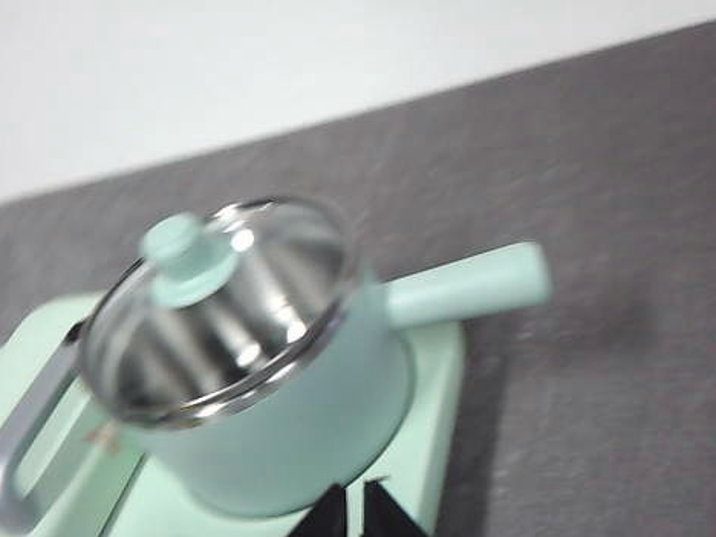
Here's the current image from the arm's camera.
Input: If this photo were flipped horizontally, which side of the chrome handle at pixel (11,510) would the lid appear on, left or right?
Output: left
Input: If fog creeps into the image from the top edge, which of the lid or the chrome handle is swallowed first?
Output: the lid
Input: The lid sits toward which compass direction, east or west, if this photo was taken with the camera level and looking north?
Output: west
Input: Poking the chrome handle so it moves toward the image's vertical centre line: left or right side?
Output: left
